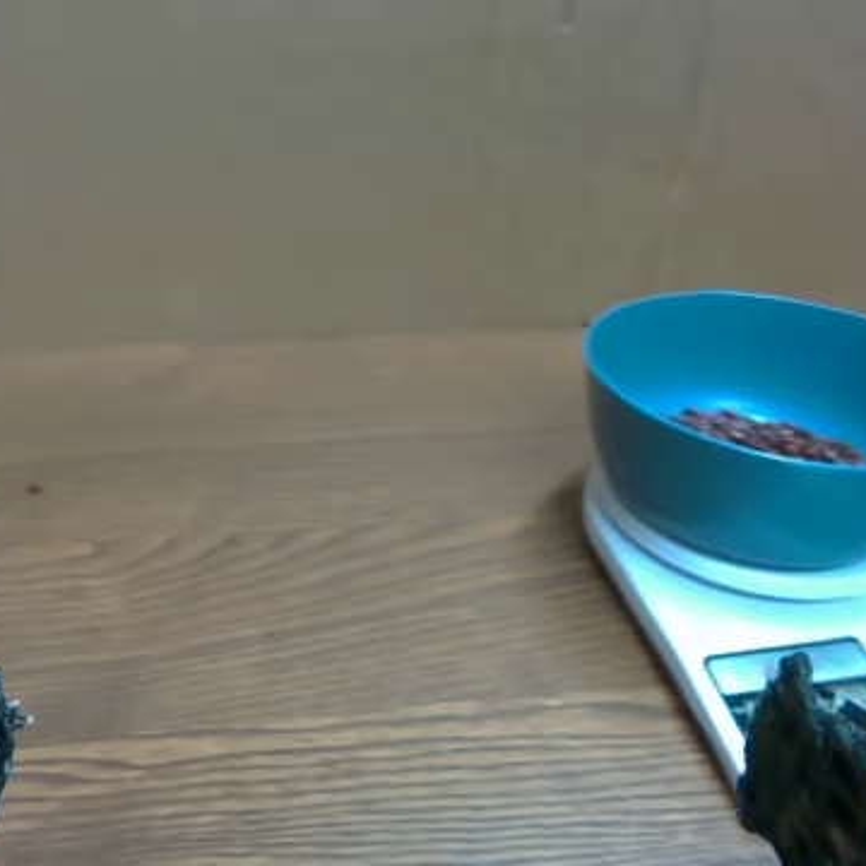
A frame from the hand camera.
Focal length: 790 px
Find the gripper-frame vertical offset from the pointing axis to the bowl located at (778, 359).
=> Go 7.1 centimetres down.
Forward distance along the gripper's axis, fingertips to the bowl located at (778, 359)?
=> About 31.1 centimetres along the axis.
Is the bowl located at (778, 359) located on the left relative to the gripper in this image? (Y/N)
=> N
